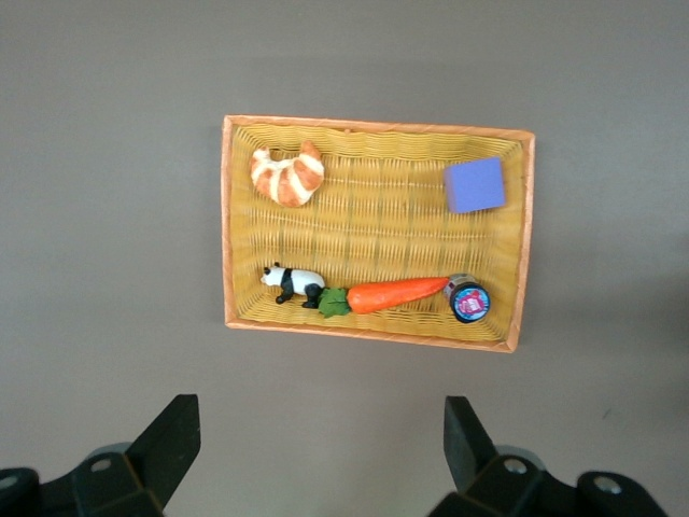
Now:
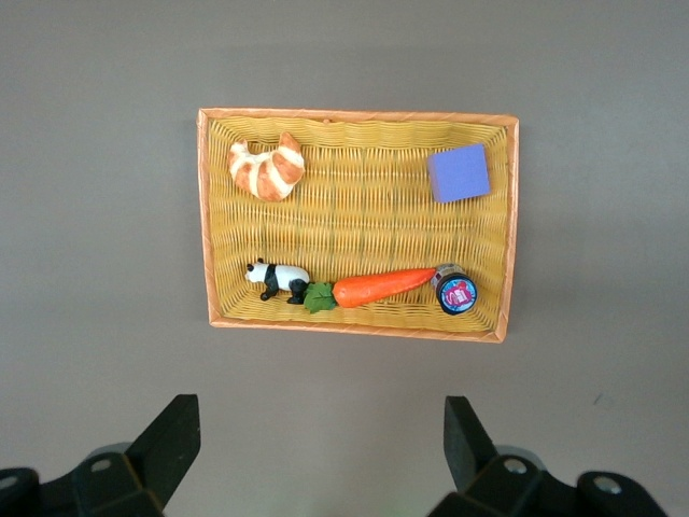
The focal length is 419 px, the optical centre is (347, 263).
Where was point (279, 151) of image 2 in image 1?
[300, 158]
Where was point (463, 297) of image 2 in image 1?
[476, 306]
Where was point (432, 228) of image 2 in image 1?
[446, 238]
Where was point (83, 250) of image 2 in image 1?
[104, 249]
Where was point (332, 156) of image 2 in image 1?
[350, 165]
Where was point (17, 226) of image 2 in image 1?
[42, 224]
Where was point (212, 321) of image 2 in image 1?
[228, 322]
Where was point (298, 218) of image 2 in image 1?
[316, 224]
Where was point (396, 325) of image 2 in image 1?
[409, 332]
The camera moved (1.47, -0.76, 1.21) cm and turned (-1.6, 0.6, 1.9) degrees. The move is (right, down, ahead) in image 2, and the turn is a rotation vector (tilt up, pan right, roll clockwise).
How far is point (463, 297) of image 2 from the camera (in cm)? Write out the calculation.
In image 1: (476, 306)
Lens distortion: small
With the camera's turn undone = (476, 306) rotated by (1.6, -0.6, -1.9) degrees = (472, 290)
Parallax in x = 472 - 463 = 9 px, too small to triangulate
Depth ~ 50.3 cm
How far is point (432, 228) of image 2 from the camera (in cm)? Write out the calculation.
In image 1: (446, 238)
Lens distortion: small
With the camera's turn undone = (446, 238) rotated by (1.6, -0.6, -1.9) degrees = (441, 223)
Parallax in x = 441 - 432 = 9 px, too small to triangulate
Depth ~ 57.8 cm
